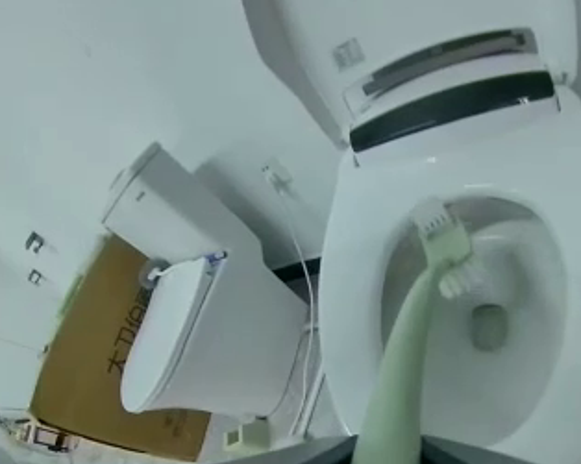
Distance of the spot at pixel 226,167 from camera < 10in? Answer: no
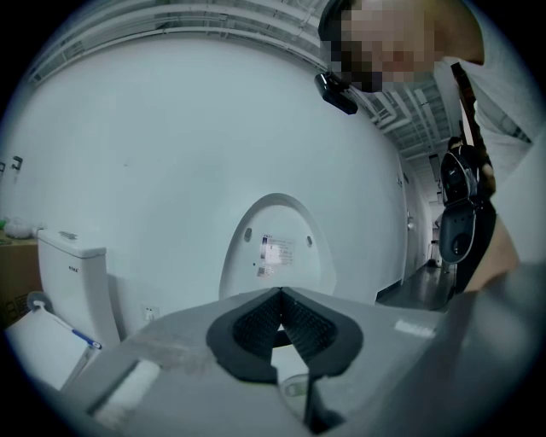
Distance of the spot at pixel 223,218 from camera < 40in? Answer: yes
